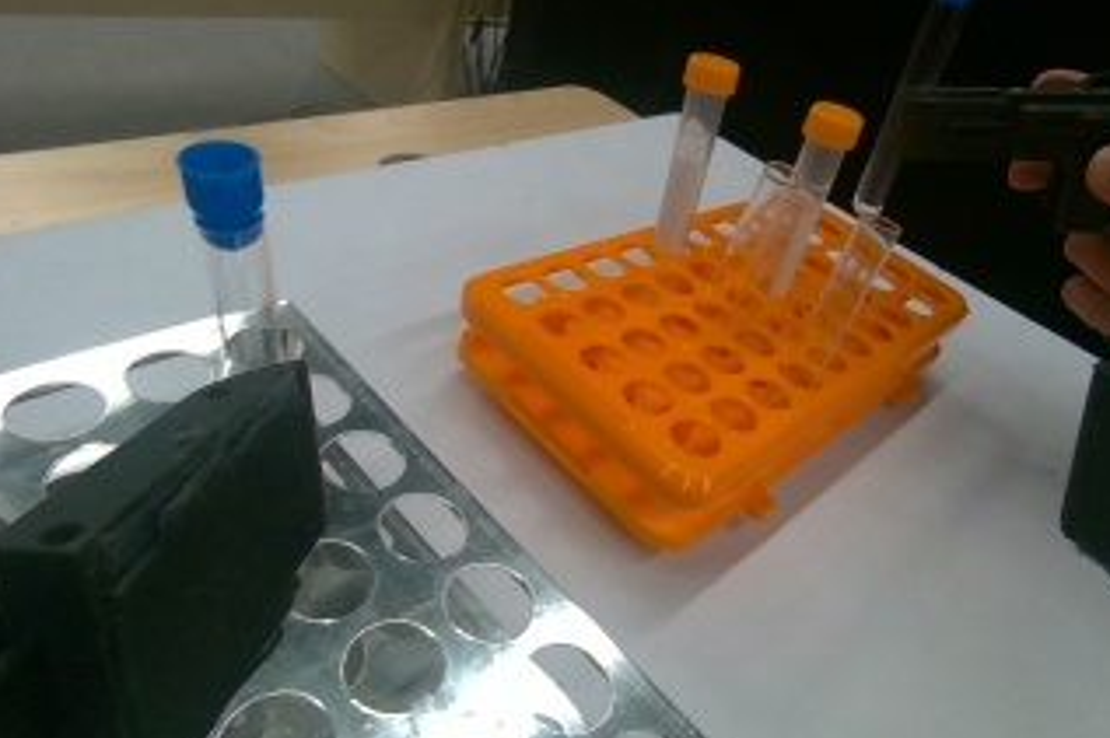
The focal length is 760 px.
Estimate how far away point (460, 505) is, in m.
0.17
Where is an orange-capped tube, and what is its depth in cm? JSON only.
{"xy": [712, 71], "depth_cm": 30.1}
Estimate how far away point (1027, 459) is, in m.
0.38
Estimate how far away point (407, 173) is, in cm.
43.7
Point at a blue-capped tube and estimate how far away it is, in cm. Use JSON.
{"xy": [218, 162], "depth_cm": 16.2}
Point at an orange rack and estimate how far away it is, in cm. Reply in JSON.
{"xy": [667, 382], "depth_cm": 27.1}
